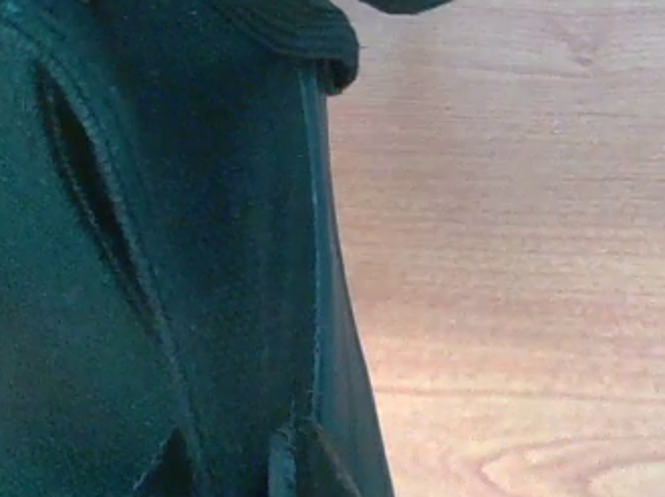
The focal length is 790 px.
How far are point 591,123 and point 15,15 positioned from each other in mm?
180

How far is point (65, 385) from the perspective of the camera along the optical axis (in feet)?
0.32

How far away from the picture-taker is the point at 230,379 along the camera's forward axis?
8.8cm

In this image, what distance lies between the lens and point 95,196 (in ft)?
0.31

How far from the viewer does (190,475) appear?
0.08 m

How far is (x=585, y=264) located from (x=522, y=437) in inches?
1.96

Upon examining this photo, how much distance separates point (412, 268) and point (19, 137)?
14.8cm

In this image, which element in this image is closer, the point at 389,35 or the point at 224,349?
the point at 224,349

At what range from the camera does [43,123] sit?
0.10 metres

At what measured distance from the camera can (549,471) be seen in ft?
0.72

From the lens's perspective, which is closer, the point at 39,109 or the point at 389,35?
the point at 39,109

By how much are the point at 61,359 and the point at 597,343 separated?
16.4 cm

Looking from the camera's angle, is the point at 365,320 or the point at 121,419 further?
the point at 365,320

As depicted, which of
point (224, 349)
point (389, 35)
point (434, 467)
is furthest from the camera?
point (389, 35)

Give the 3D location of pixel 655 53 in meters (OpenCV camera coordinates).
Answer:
(0.092, -0.057, 0.235)

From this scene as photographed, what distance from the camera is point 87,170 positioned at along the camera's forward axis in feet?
0.31

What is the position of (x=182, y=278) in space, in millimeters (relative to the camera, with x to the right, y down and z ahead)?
(-17, 3, 91)

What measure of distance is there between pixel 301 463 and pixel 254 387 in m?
0.01

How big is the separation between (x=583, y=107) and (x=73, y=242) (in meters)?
0.18

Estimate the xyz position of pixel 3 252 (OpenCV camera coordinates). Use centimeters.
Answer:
(-4.4, 0.1, 10.2)

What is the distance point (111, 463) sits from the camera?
0.311ft

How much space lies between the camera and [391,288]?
23.0cm

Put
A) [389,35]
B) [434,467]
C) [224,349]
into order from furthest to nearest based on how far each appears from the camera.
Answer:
[389,35], [434,467], [224,349]
